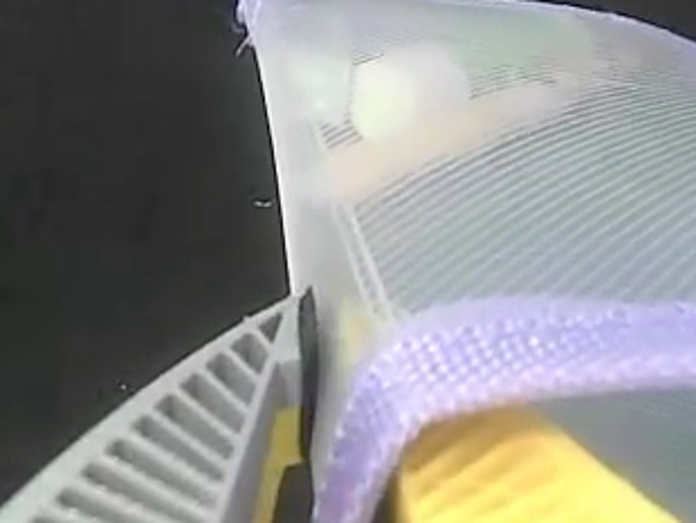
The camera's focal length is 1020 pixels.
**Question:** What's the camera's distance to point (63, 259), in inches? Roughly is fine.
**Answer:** 11 in

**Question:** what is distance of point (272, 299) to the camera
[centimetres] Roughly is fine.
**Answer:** 28 cm

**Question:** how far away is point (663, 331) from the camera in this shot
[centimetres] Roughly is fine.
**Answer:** 11 cm

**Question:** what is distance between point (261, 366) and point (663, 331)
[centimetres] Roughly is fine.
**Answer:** 5 cm

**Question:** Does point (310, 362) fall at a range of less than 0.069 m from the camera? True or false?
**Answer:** False

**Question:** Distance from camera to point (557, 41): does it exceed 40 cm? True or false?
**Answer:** False

